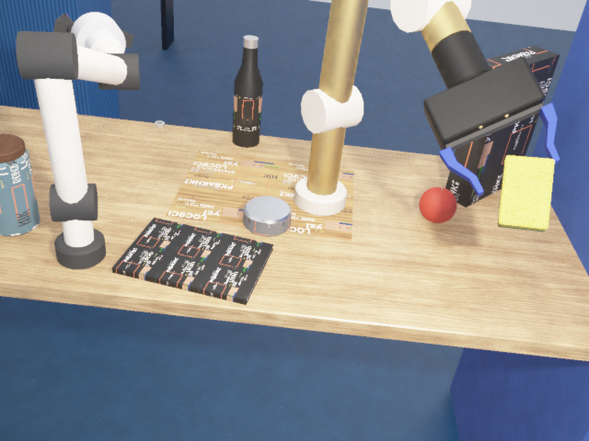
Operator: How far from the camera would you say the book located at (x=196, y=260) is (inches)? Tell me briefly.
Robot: Looks like 37.9 inches.
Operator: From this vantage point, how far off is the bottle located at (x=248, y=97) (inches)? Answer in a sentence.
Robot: The depth is 49.1 inches.
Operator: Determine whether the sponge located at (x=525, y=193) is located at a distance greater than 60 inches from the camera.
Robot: nope
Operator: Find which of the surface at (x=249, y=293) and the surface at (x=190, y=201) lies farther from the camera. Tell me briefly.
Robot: The surface at (x=190, y=201), I'd say.
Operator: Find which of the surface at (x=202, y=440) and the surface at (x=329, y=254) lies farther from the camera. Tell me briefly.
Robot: the surface at (x=202, y=440)
